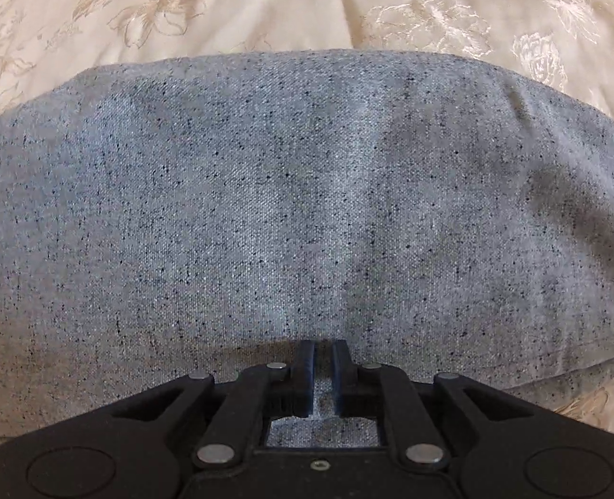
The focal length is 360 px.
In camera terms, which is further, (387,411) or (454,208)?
(454,208)

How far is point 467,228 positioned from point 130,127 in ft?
0.493

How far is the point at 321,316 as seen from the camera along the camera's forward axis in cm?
12.9

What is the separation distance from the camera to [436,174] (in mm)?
133

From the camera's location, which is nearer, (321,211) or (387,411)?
(387,411)

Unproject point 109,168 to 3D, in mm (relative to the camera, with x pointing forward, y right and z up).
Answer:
(135, -88, 36)

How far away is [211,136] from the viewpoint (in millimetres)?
133

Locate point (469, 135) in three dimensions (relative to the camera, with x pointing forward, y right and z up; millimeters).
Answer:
(134, 69, 50)

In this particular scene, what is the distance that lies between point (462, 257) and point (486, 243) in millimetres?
13

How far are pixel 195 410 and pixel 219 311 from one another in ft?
0.176

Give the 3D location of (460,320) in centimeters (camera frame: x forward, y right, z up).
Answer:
(12.9, 6.1, -2.8)

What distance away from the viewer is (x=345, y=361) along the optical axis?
110 mm

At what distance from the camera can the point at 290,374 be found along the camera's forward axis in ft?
0.340

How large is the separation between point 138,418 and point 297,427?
71 millimetres

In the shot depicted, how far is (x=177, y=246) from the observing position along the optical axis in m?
0.129

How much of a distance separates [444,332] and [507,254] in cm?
4.4

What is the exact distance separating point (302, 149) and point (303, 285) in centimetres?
5.2

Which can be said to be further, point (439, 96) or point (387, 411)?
point (439, 96)

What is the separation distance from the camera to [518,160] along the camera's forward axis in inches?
5.29

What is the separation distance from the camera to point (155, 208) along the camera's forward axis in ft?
0.431

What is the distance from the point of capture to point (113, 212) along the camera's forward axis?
13.3 centimetres
